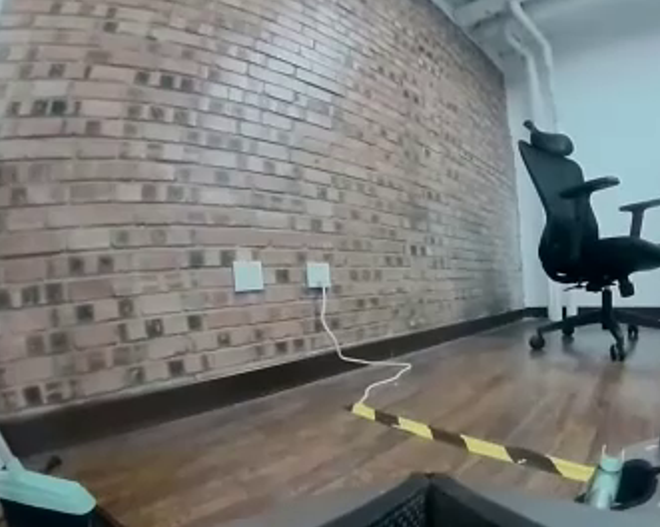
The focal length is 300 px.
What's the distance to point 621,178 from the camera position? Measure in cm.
Depth: 155.2 cm.
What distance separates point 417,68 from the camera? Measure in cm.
The camera is 162.9 cm from point 417,68.
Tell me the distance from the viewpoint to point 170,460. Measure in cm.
Depth: 54.7 cm.
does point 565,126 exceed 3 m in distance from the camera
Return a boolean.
false
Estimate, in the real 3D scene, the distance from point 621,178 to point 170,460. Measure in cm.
Straight line: 283.7 cm.
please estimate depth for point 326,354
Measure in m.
Looks like 1.082 m.
